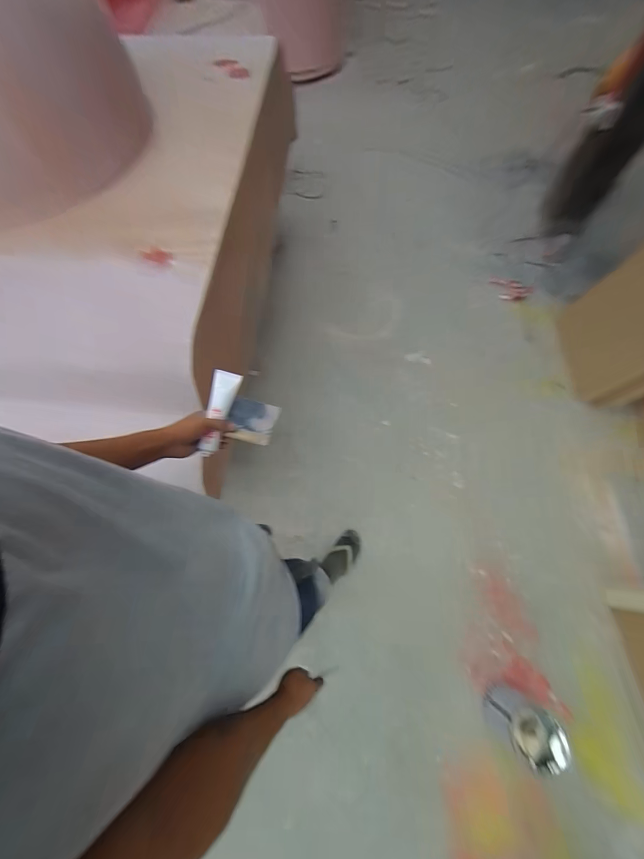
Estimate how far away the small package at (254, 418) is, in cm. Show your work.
Edges: (228, 416), (273, 428)
Actual size ≈ 9.7 cm
Size in pixels = sqrt((273 - 228)^2 + (428 - 416)^2) = 47 px
Focal length ≈ 330 px
Distance = focal length * actual size / size in pixels = 330 * 9.7 / 47 = 68.1 cm
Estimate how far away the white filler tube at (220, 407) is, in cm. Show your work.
Edges: (229, 371), (208, 455)
Actual size ≈ 17.0 cm
Size in pixels = sqrt((229 - 208)^2 + (455 - 371)^2) = 87 px
Distance = focal length * actual size / size in pixels = 330 * 17.0 / 87 = 64.5 cm
